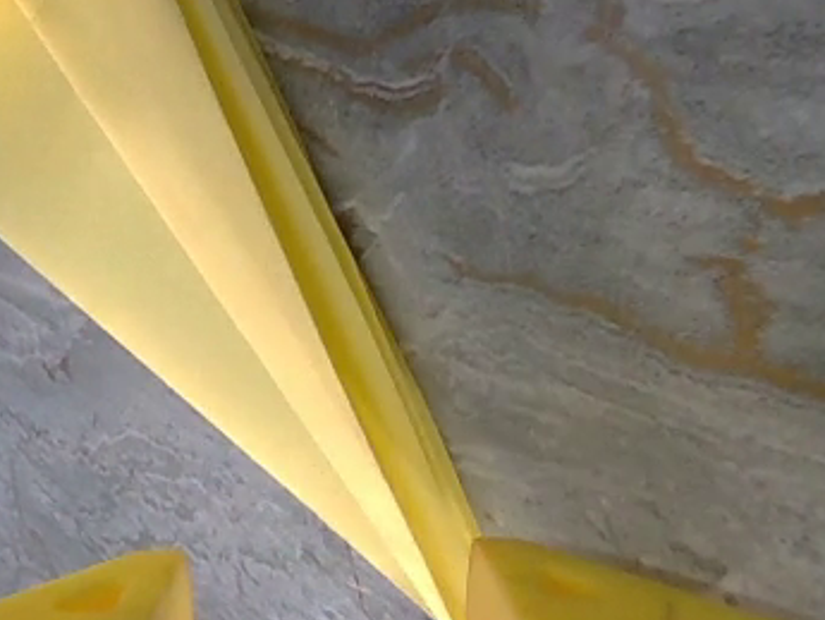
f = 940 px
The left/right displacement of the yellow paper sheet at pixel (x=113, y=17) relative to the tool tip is 0.028 meters to the left.
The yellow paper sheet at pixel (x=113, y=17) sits 0.121 meters from the camera.
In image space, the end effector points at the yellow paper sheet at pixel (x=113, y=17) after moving up.
